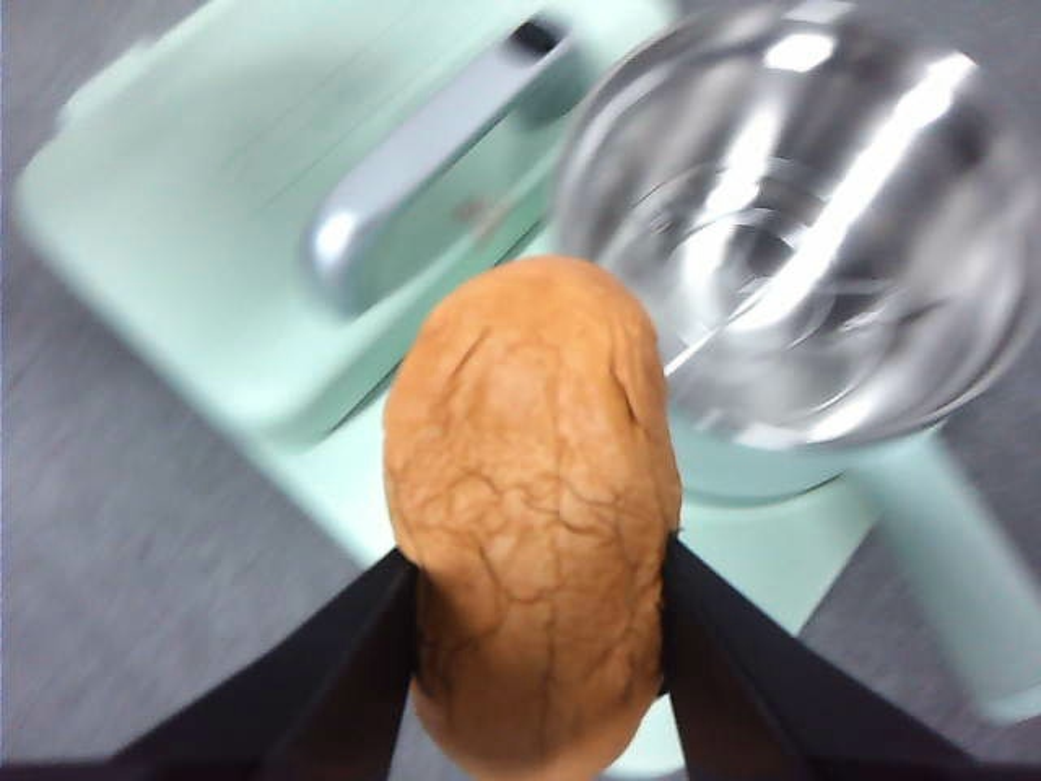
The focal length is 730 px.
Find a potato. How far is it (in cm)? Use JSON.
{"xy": [532, 480], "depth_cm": 11.0}
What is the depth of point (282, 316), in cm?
27.5
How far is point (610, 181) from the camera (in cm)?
27.2
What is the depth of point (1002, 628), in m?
0.210
